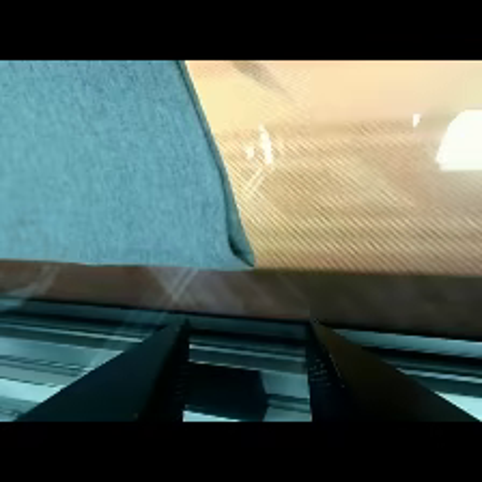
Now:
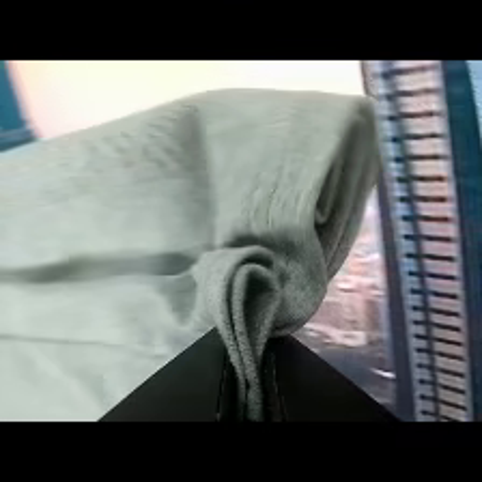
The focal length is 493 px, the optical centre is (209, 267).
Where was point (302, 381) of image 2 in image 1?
on the gripper
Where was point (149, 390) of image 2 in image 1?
on the gripper
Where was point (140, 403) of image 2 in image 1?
on the gripper
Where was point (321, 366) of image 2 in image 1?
on the gripper
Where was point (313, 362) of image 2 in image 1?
on the gripper
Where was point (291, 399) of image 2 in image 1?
on the gripper
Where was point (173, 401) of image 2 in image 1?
on the gripper
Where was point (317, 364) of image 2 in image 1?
on the gripper
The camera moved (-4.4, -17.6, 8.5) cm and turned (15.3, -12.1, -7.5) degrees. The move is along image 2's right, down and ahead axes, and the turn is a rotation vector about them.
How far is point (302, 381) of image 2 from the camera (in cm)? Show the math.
Match in image 1: it moves with the camera, so can't triangulate
Estimated depth ~ 12.2 cm
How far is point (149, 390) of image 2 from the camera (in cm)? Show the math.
Match in image 1: it moves with the camera, so can't triangulate
Estimated depth ~ 11.7 cm
